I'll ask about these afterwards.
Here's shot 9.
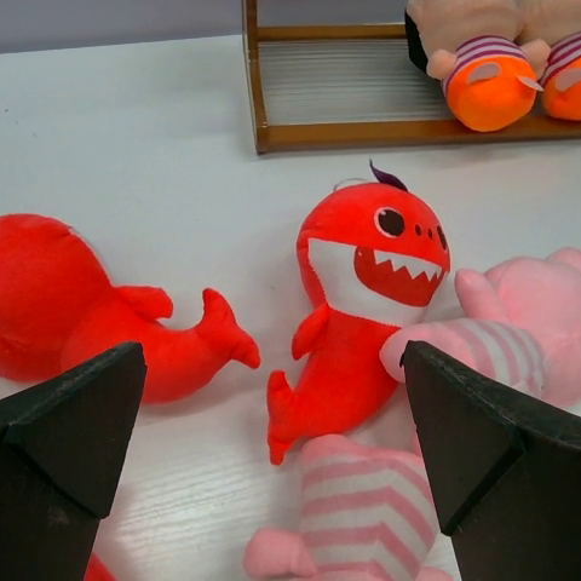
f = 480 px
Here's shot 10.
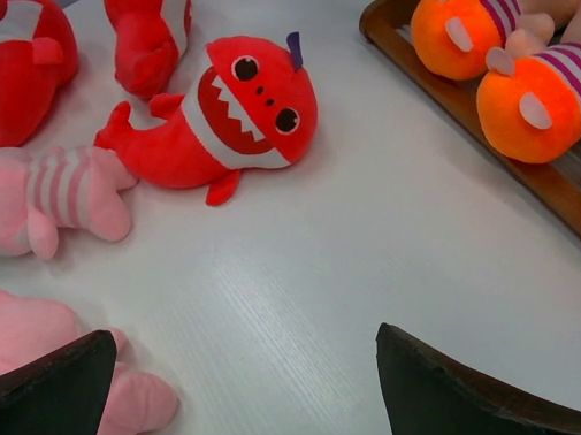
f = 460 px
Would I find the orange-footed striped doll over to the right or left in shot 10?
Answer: right
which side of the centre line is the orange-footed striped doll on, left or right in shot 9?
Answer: right
